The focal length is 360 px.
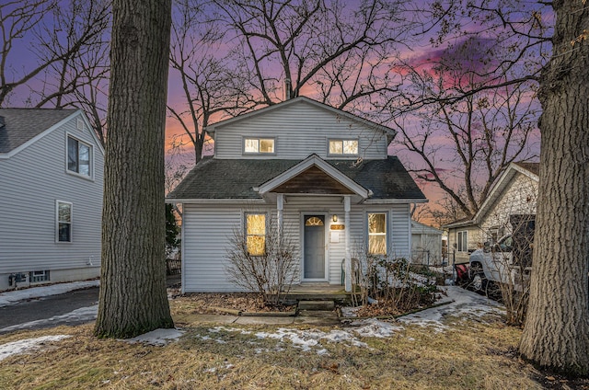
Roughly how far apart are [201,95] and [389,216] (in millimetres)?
15837

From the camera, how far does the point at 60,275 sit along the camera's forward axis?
1430cm

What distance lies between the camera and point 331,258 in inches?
442

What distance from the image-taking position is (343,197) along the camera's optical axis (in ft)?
34.7

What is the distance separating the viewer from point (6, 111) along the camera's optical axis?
14352mm

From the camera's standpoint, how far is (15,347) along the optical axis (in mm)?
5094

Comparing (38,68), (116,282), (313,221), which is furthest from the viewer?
(38,68)

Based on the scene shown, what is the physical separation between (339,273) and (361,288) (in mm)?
2455

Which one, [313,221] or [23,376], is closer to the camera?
[23,376]

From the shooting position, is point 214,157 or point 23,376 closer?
point 23,376

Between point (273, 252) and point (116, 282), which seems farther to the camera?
point (273, 252)

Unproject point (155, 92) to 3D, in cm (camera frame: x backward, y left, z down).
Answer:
(-582, 225, -166)

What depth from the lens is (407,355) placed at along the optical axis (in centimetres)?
504

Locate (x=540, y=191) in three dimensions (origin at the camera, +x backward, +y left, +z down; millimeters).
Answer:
(-4961, -3389, -44)

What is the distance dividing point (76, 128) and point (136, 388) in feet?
48.2

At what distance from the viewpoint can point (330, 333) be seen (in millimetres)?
6039

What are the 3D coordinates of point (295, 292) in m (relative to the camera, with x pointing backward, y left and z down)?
(-9.29, -0.04, 2.53)

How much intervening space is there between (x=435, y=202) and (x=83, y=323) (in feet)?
101

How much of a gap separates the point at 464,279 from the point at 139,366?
11.8 m

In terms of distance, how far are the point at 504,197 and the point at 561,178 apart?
14.8m

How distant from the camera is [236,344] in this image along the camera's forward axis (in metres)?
5.36

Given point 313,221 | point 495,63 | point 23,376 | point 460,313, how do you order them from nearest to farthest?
point 23,376 < point 495,63 < point 460,313 < point 313,221

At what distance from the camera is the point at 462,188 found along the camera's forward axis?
3400 cm
